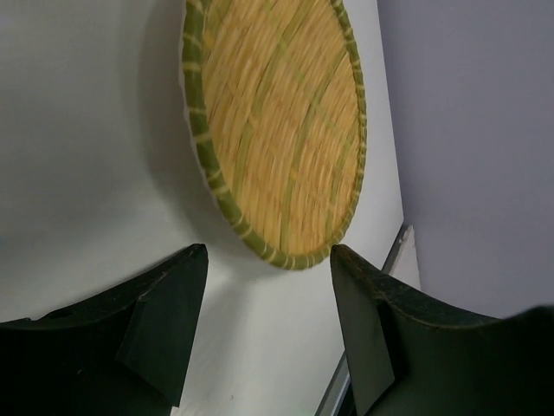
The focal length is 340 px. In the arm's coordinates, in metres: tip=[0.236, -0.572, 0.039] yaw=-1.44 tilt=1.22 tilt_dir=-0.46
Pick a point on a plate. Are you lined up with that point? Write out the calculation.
Plate: at (277, 131)
Where the gripper would land if lowered vertically: (266, 249)
Offset right in the image ≈ 0.031 m
Offset up in the image ≈ 0.059 m
Image right, in the arm's axes = (cos(yaw), sin(yaw)) = (cos(-1.44), sin(-1.44)) = (0.130, -0.991)
Image up, in the arm's axes = (-sin(yaw), cos(yaw)) = (0.991, 0.130)
Move = offset right × image right + offset up × image up = 0.031 × (0.130, -0.991) + 0.059 × (0.991, 0.130) = (0.062, -0.023) m
Goal = tip + move = (0.236, -0.572) + (0.062, -0.023) = (0.298, -0.595) m
Distance to move = √(0.062² + (-0.023)²) = 0.066 m
Lined up (within 0.02 m)? 0.066 ≥ 0.02, so no
